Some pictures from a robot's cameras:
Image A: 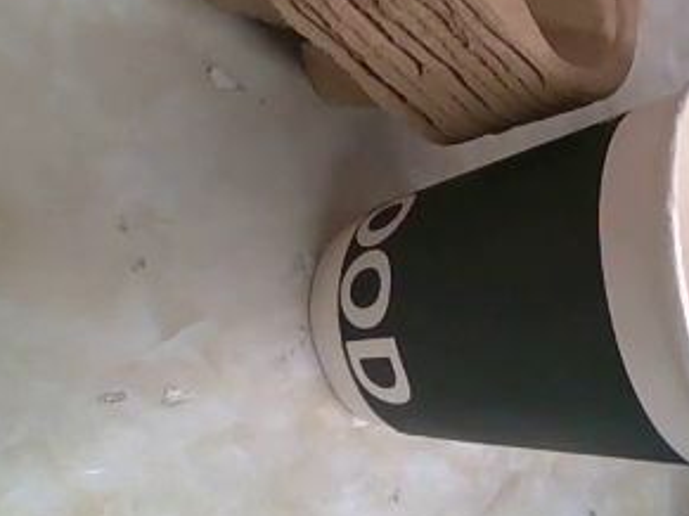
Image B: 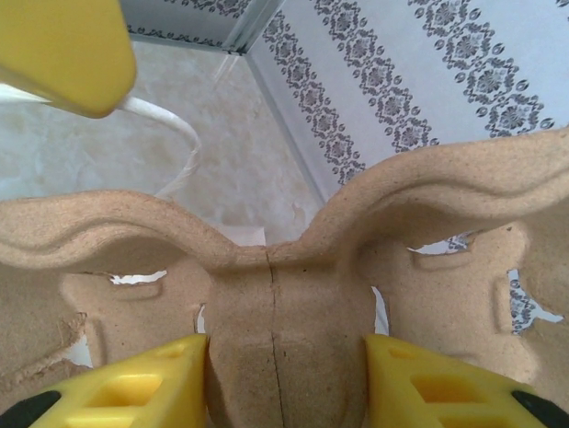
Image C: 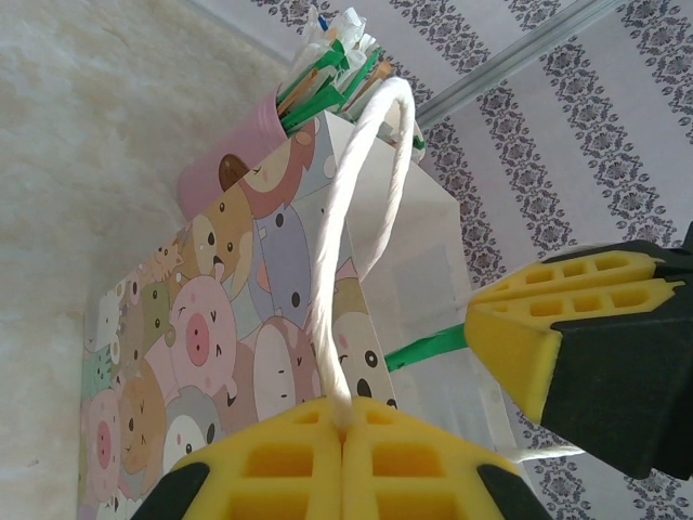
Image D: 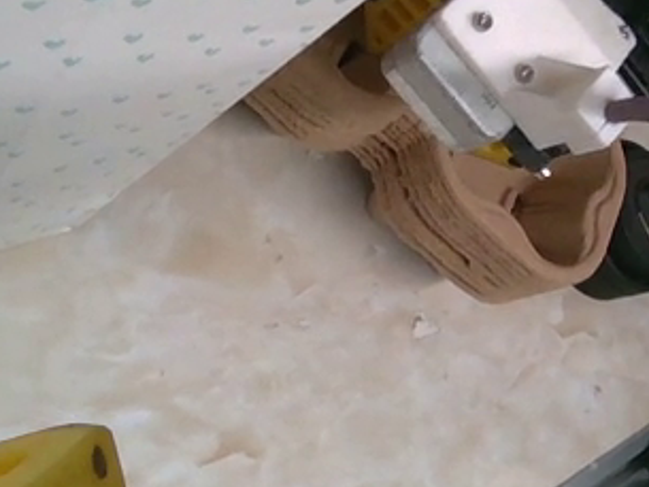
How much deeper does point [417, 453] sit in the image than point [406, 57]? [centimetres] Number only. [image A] 7
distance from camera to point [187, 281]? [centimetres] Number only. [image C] 22
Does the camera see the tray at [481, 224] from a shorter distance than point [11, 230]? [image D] no
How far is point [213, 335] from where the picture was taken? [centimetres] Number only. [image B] 9
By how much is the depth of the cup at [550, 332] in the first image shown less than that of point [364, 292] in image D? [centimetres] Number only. 21
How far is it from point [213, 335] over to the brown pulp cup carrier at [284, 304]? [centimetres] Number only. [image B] 2
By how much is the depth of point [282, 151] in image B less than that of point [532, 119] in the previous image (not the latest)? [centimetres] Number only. 11
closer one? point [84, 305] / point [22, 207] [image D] point [22, 207]
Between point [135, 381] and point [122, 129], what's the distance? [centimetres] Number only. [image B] 51
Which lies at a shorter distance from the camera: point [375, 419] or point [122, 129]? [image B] point [375, 419]
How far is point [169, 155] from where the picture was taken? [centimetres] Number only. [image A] 22
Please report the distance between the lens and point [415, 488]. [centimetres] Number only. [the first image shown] 27
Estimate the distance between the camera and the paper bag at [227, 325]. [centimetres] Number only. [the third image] 19
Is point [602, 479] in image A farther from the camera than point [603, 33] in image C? no
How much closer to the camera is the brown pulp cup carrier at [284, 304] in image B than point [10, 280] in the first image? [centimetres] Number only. 11
